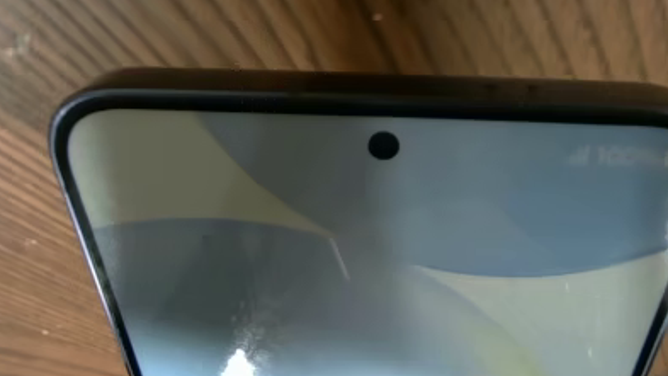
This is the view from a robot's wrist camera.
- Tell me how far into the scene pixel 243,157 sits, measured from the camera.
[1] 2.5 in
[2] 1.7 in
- [1] 2.5 in
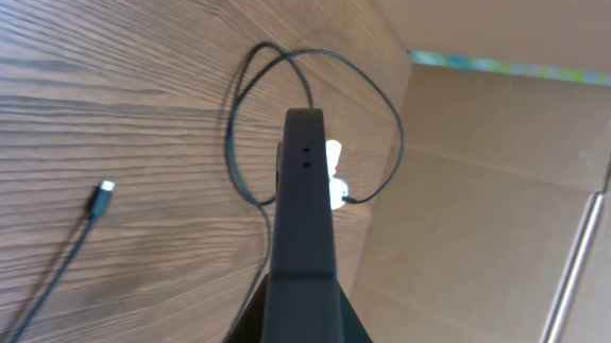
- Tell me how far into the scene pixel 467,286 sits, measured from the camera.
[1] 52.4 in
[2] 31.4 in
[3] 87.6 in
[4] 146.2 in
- [2] 31.4 in
